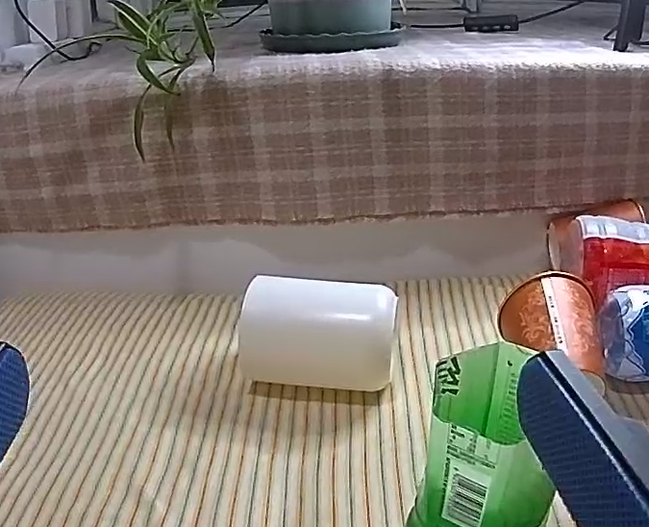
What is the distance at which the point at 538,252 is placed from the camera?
21.39 inches

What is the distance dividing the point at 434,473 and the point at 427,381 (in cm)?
18.8

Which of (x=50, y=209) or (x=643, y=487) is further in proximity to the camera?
(x=50, y=209)

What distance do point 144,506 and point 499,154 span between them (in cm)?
38.7

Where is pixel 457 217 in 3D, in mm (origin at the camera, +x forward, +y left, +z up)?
(516, -118, 39)

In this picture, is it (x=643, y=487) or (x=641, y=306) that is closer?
(x=643, y=487)

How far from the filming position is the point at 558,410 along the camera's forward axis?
94mm

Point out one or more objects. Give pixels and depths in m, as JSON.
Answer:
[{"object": "green cup", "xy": [477, 489], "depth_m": 0.206}, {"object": "cloth-covered sill", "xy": [390, 132], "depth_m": 0.479}, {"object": "copper cup", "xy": [549, 312], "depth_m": 0.363}, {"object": "white cup", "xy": [318, 331], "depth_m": 0.371}, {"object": "red cup", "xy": [621, 242], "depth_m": 0.409}]

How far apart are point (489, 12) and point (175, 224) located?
91.2cm

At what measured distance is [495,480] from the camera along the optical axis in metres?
0.200

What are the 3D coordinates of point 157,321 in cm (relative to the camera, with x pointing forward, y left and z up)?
(48.6, 14.0, -5.1)

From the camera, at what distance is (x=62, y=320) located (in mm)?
484

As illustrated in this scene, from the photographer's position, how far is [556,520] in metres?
0.286

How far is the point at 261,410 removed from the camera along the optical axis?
38.7cm

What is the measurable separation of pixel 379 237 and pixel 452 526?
33.1 cm

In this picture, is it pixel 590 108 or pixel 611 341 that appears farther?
pixel 590 108

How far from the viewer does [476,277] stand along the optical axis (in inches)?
21.65

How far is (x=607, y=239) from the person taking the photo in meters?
0.413
